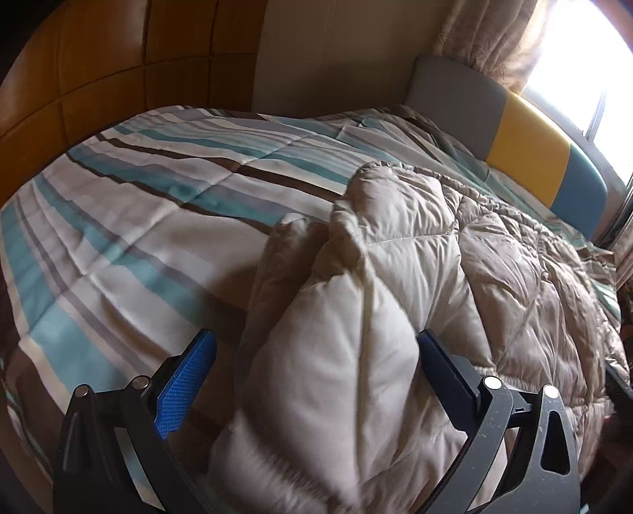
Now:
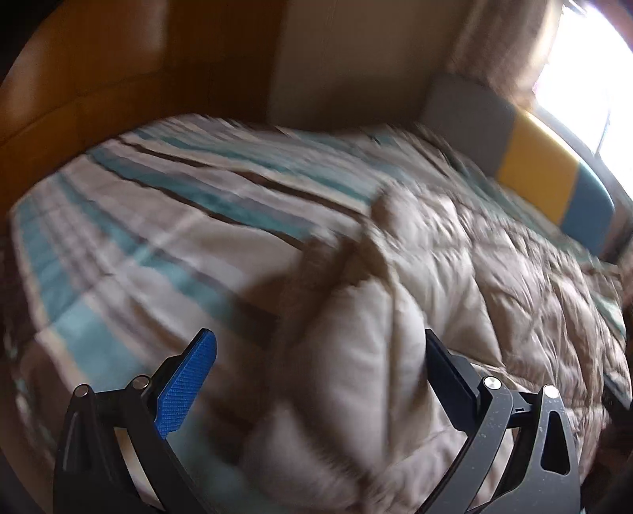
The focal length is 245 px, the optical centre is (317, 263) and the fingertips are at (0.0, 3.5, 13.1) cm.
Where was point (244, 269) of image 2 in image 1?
[214, 261]
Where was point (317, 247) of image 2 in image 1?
[282, 234]
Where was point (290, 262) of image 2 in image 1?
[262, 252]
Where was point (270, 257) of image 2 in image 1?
[242, 247]
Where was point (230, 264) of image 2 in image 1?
[200, 257]
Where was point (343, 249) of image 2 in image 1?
[314, 236]
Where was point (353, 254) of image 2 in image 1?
[326, 243]
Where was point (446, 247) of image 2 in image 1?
[430, 233]
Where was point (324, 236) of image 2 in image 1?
[291, 222]
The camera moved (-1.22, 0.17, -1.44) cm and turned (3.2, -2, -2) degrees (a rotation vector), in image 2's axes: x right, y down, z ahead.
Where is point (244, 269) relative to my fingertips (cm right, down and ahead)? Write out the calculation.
Match in image 1: (214, 261)
Lens distortion: too large to triangulate
Depth ≈ 18.9 cm
Right of the camera ≈ -5.8 cm
Down from the camera ≈ 0.4 cm
From the fingertips = (right, down, depth) - fingertips = (-5.8, 0.4, 18.9) - (0.0, 3.5, 13.1) = (-5.8, -3.1, 5.8) cm
Would closing now pinch that exact spot? no
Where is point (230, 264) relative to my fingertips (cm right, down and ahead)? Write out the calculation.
Match in image 1: (200, 257)
Lens distortion: too large to triangulate
Depth ≈ 19.1 cm
Right of the camera ≈ -7.1 cm
Down from the camera ≈ 0.0 cm
From the fingertips = (right, down, depth) - fingertips = (-7.1, 0.0, 19.1) - (0.0, 3.5, 13.1) = (-7.1, -3.5, 6.0) cm
Would closing now pinch that exact spot? no
